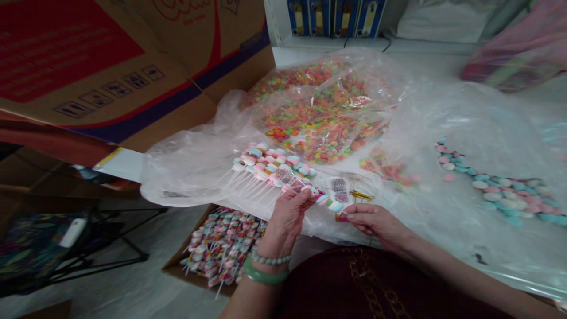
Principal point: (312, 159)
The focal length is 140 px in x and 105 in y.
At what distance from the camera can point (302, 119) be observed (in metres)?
0.491

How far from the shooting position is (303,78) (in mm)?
453

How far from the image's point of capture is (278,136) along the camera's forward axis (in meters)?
0.464

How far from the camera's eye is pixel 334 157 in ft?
1.324

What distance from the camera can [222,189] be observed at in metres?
0.372

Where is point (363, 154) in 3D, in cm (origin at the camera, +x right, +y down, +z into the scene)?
(15.5, -2.2, 43.5)

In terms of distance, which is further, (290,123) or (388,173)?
(290,123)

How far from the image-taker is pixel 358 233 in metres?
0.308

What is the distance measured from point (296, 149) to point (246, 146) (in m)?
0.159

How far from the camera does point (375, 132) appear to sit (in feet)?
1.419

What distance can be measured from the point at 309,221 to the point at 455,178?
0.391m

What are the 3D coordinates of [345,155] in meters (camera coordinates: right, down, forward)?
(0.097, -0.015, 0.423)

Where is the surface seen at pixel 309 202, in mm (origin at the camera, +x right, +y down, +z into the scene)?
(-9, 129, 321)

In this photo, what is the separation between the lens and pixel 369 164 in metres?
0.378

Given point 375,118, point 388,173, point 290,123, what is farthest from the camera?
point 290,123

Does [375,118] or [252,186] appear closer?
[252,186]

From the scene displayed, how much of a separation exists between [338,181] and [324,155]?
0.106 meters

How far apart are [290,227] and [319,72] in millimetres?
562

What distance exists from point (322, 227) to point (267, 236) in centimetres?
12.6

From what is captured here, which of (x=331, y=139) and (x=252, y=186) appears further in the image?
(x=331, y=139)

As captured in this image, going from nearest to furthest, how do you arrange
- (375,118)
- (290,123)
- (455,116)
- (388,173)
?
(455,116)
(388,173)
(375,118)
(290,123)

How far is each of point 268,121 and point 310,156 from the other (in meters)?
0.221

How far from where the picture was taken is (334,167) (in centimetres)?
40.0
